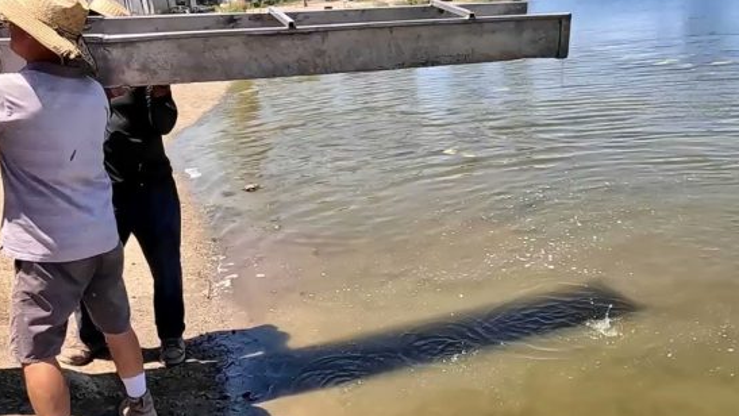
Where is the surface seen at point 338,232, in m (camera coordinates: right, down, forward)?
(-0.32, 0.26, 7.86)

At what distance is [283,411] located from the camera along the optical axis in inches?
180

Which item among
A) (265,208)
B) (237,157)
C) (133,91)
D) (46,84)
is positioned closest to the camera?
(46,84)

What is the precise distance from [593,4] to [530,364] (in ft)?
155

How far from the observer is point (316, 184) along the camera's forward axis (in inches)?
391

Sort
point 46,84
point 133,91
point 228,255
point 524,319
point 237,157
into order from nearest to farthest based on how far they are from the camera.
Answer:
point 46,84 → point 133,91 → point 524,319 → point 228,255 → point 237,157

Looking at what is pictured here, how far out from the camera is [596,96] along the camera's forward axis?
14.0 meters

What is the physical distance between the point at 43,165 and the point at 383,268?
400 centimetres

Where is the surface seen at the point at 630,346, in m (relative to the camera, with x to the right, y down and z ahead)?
(1.75, 0.93, 5.07)

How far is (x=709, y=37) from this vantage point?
2161 centimetres

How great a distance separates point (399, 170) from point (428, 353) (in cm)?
509

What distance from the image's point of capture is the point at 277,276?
6831 mm

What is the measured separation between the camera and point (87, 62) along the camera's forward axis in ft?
10.8

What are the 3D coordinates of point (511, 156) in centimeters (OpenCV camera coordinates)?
(193, -71, 1032)

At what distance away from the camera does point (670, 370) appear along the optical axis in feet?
15.5

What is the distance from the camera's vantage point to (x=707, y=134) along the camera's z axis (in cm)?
1043

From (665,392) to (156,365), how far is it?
315 centimetres

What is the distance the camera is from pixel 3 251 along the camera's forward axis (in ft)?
10.7

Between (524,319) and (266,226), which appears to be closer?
(524,319)

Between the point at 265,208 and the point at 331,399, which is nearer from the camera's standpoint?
the point at 331,399

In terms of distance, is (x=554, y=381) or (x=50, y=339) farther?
(x=554, y=381)

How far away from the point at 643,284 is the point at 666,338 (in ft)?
3.01

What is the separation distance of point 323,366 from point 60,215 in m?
2.33
